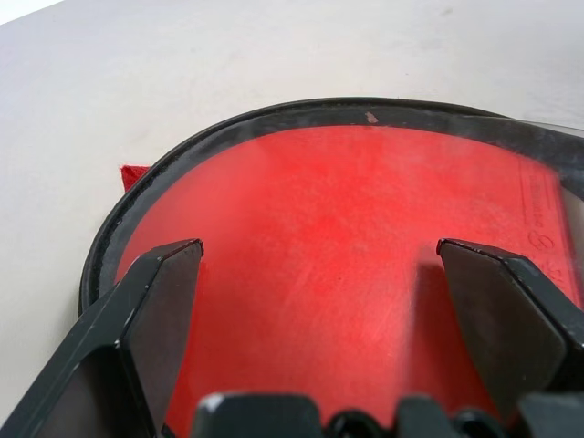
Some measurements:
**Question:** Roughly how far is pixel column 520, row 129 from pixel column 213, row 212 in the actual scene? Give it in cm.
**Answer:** 12.8 cm

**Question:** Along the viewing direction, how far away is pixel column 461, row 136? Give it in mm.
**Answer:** 152 mm

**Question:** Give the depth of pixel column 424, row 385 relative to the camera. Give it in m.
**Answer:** 0.087 m

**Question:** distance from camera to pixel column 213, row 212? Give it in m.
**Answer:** 0.131 m

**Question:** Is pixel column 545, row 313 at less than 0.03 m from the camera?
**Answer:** no

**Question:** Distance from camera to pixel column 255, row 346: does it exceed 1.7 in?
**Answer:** yes

